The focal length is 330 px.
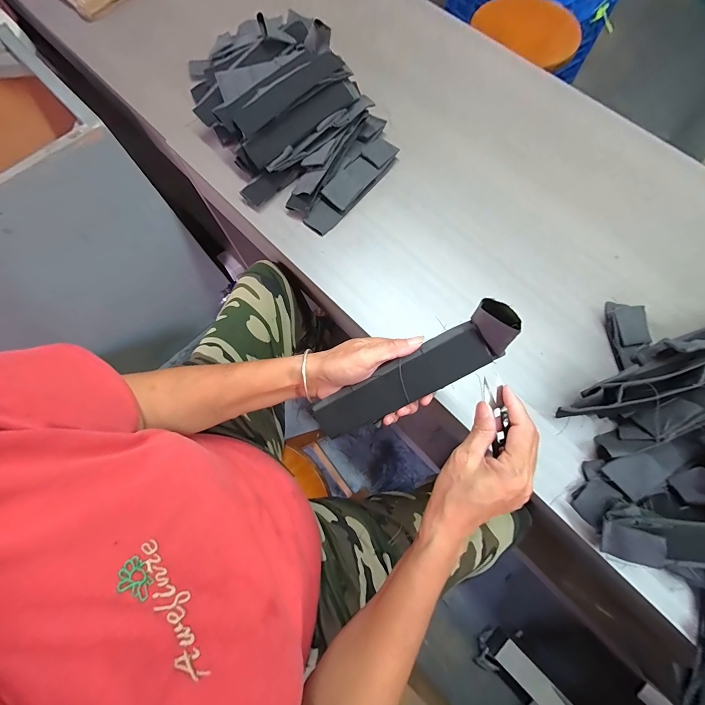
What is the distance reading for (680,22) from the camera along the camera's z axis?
5.639 feet

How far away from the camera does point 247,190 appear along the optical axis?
54.3 cm

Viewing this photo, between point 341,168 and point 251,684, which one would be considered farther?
point 341,168

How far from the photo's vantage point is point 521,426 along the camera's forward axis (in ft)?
0.912

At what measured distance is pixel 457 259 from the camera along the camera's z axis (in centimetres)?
51.1

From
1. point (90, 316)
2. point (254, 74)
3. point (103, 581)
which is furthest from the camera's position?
point (90, 316)

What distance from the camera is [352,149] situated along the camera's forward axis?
0.550 m

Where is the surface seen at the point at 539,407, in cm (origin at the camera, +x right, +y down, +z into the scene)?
(24.9, 7.3, 43.7)

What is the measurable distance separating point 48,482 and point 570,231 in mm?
671

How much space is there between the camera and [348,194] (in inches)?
20.95

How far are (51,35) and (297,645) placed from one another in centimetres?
121.4

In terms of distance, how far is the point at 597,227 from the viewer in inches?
20.79

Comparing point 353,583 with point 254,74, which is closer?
point 353,583

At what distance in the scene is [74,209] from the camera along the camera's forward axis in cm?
66.2

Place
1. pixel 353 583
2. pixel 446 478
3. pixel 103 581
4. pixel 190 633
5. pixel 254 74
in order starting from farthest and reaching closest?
pixel 254 74
pixel 353 583
pixel 446 478
pixel 190 633
pixel 103 581

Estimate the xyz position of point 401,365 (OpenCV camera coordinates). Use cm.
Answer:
(4.9, 1.2, 32.6)

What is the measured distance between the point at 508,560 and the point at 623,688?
13.67 inches

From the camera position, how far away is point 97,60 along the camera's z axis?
2.472 ft

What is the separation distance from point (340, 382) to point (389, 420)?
63 millimetres

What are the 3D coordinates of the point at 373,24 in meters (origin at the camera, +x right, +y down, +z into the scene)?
(0.044, -0.668, 0.676)

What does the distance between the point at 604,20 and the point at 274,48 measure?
62.35 inches

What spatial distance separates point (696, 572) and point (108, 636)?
53.8 cm

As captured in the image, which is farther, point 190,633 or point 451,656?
point 451,656
